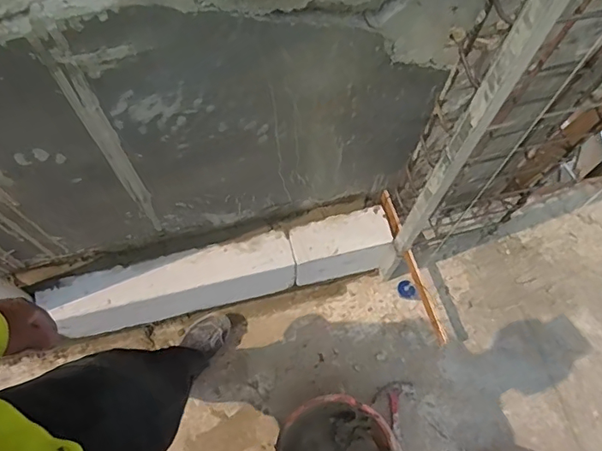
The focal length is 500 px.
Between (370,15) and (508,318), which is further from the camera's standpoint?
(508,318)

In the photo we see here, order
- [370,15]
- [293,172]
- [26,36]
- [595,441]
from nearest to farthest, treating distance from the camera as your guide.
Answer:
[26,36], [370,15], [293,172], [595,441]

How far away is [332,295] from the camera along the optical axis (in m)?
1.41

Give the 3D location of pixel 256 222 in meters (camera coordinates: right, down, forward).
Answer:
(-0.111, -0.008, 1.234)

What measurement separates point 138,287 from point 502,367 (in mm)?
966

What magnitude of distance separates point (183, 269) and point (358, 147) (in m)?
0.51

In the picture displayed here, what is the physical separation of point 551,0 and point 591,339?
3.939 feet

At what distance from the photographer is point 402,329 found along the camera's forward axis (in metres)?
1.38

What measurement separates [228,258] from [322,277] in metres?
0.30

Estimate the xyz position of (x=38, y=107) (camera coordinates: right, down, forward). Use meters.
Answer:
(-0.375, -0.169, 0.697)

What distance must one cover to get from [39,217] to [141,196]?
8.05 inches

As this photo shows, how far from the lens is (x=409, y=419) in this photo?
127.2cm

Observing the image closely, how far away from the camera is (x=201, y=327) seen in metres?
1.28

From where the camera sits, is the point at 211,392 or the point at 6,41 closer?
the point at 6,41

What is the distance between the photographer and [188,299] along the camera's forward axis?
4.043 ft

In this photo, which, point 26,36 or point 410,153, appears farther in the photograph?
point 410,153

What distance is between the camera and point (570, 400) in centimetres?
135.8

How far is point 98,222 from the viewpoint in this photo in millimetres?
1040

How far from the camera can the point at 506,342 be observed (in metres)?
1.37

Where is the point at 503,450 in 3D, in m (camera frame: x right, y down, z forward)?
(0.503, 0.560, 1.254)

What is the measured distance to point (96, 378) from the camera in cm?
59.5

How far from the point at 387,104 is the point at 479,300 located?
739 millimetres

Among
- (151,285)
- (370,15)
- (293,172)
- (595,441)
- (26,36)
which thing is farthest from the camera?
(595,441)
